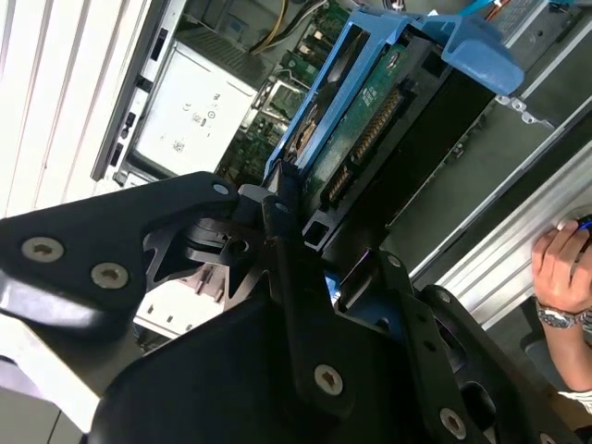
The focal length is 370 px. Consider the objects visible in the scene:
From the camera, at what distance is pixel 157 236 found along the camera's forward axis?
93mm

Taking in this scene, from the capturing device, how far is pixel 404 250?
456 millimetres

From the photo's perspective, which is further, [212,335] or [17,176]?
[17,176]

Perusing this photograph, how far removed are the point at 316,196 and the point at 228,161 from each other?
0.384 meters

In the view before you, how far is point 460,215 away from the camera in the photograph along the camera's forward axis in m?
0.376

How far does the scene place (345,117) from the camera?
14.2cm

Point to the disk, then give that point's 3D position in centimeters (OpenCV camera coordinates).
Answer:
[356, 106], at (2.3, -4.2, 13.5)

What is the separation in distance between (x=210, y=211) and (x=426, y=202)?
0.422 m

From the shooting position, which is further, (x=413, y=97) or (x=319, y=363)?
(x=413, y=97)

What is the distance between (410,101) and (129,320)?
3.83 inches

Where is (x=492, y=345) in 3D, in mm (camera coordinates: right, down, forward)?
(56, 35, 103)

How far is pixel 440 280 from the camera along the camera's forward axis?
61.4 centimetres

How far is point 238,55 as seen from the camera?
381 millimetres

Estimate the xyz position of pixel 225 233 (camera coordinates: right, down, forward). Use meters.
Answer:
(-0.020, 0.004, 0.108)

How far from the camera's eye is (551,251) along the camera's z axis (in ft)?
1.718

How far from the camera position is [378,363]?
0.080 metres

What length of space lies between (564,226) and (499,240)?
8.6cm

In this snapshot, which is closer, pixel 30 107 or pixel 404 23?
pixel 404 23
